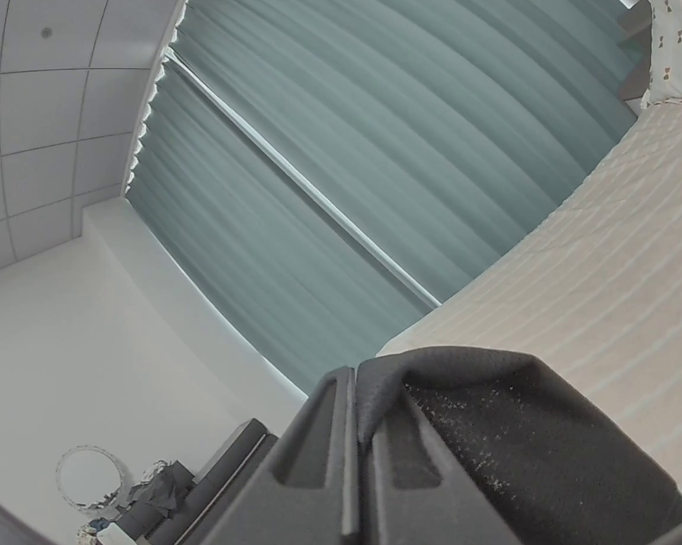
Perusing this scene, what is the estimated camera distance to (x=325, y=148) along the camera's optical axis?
1613 millimetres

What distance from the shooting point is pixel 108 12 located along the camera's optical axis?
1167mm

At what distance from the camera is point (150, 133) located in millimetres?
2171

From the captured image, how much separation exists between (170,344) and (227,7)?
2599 millimetres

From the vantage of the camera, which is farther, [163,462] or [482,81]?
[163,462]

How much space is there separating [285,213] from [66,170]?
1921mm

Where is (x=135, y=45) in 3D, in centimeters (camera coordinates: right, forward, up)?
(-148.2, 152.8, 151.4)

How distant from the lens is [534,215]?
1.331 metres

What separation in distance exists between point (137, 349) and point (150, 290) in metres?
0.520

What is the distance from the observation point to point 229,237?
2.250 m

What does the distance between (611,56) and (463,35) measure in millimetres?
716

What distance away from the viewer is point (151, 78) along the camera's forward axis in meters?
1.866

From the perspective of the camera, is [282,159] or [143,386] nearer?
[282,159]

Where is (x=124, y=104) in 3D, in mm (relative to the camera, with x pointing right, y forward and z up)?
(-1738, 1875, 1241)

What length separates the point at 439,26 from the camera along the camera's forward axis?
109.0 cm

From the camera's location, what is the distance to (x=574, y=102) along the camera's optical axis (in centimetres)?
101.7

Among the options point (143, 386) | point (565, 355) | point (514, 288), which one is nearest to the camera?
point (565, 355)

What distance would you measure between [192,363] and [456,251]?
7.193ft

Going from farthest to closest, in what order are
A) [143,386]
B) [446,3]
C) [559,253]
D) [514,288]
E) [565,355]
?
[143,386]
[446,3]
[514,288]
[559,253]
[565,355]

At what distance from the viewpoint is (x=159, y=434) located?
2.123 metres

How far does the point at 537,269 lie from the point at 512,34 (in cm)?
106.2

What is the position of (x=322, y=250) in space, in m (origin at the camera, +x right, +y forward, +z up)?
(-0.120, 1.938, 0.139)
